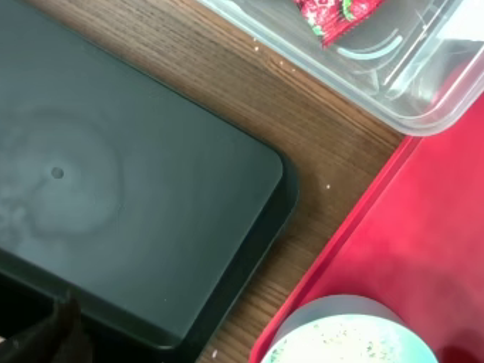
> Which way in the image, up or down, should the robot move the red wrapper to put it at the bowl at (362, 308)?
Down.
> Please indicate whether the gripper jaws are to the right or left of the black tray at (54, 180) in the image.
Right.
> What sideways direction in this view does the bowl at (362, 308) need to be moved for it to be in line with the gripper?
Left.
